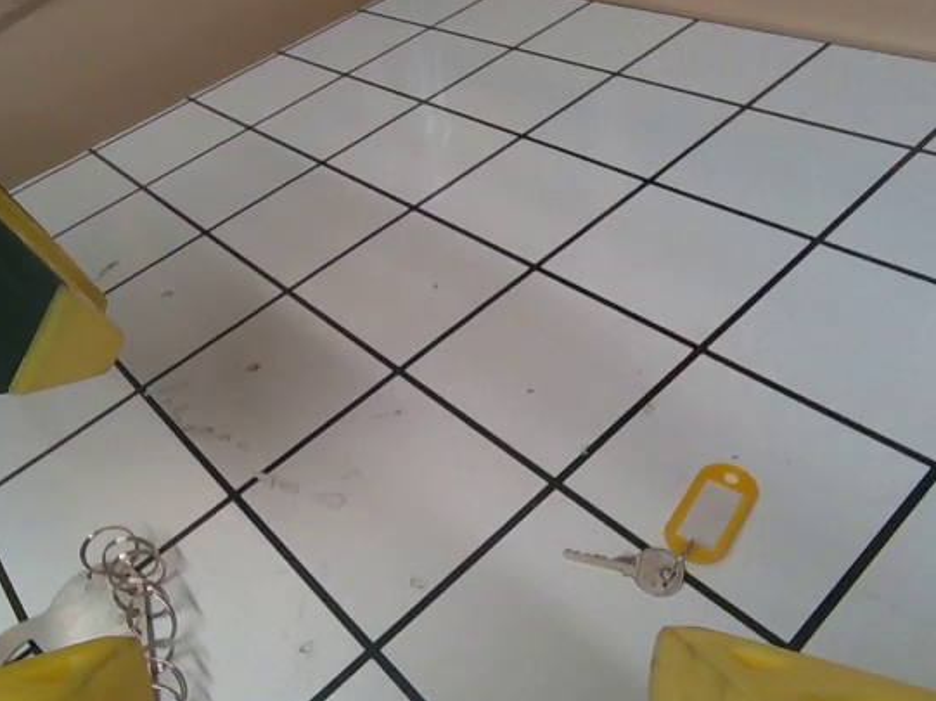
If the goal is to move the gripper away from the key, is the correct sideways direction left or right? -> left
is the yellow tag to the right of the robot's gripper? (yes/no) -> Yes.
